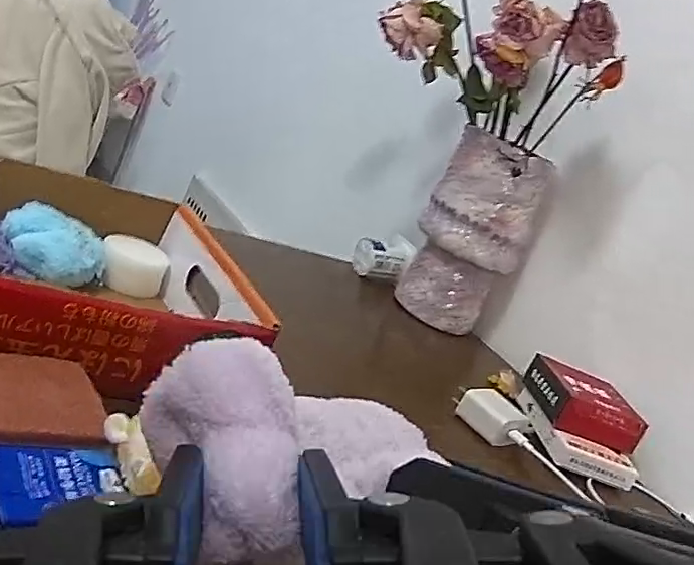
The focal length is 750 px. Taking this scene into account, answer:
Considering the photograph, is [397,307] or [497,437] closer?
[497,437]

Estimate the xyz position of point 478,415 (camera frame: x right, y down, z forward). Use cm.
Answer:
(11.7, 11.6, 64.7)

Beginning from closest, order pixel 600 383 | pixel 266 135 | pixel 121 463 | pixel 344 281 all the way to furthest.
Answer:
pixel 121 463
pixel 600 383
pixel 344 281
pixel 266 135

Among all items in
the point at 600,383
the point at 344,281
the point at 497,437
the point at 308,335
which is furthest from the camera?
the point at 344,281

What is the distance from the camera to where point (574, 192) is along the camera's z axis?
0.865 m

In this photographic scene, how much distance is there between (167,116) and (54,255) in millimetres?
1502

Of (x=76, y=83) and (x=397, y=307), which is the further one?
(x=76, y=83)

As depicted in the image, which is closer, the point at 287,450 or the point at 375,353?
the point at 287,450

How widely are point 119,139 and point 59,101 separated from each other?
102.7cm

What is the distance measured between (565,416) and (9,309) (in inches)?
19.48

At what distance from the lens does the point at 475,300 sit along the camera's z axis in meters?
0.887

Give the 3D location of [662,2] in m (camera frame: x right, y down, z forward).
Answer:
(0.380, -0.325, 0.790)

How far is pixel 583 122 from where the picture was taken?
2.861ft

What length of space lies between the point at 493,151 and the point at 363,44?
1.798 ft

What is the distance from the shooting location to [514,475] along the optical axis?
60.4 cm

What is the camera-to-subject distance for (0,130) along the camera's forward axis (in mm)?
1100

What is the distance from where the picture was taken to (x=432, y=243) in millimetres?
893

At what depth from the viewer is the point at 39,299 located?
15.15 inches

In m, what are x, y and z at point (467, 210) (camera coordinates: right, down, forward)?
(0.137, -0.081, 0.842)

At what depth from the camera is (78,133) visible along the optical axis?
116.4cm

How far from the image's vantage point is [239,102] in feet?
5.308

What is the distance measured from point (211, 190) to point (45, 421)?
4.374ft
